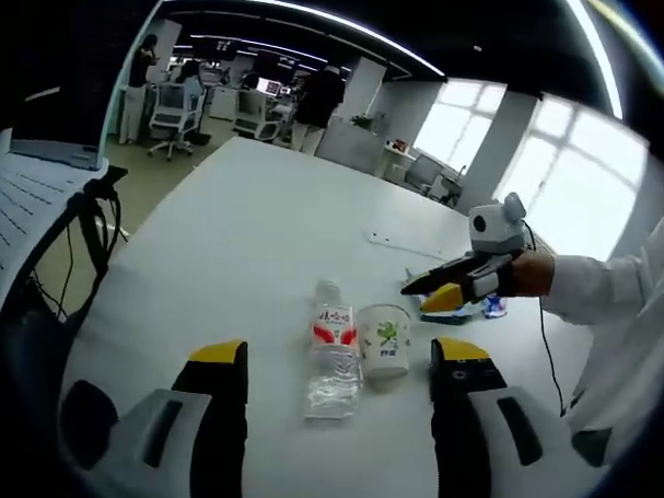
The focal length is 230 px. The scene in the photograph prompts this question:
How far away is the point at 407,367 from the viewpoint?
219 mm

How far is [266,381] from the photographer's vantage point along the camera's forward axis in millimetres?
203

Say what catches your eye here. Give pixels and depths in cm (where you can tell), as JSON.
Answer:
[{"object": "white table", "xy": [245, 233], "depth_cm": 38.0}, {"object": "clear plastic bottle", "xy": [333, 359]}, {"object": "white paper cup", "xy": [384, 340], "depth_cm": 23.4}, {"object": "thin flat white strip", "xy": [404, 244], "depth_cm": 58.0}]

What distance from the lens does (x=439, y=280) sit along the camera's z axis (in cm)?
28.5

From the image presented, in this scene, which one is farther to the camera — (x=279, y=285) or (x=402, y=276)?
(x=402, y=276)

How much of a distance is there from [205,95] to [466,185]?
401.3cm

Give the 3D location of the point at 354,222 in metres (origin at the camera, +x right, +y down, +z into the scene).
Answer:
(0.057, -0.066, 0.572)

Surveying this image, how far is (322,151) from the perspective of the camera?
1.546 m

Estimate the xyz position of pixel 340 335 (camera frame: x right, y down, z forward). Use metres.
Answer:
(0.008, 0.087, 0.221)

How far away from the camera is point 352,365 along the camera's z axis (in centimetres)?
20.2

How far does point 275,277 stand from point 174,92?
8.668 feet

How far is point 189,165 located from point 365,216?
2.357m

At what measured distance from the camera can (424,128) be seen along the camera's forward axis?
3.941m

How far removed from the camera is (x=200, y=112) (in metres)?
2.403

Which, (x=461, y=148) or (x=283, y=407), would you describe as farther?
(x=461, y=148)

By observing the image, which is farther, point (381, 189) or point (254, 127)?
point (254, 127)

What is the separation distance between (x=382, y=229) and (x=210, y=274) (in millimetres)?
448

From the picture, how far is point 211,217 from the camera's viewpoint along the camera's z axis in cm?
37.9
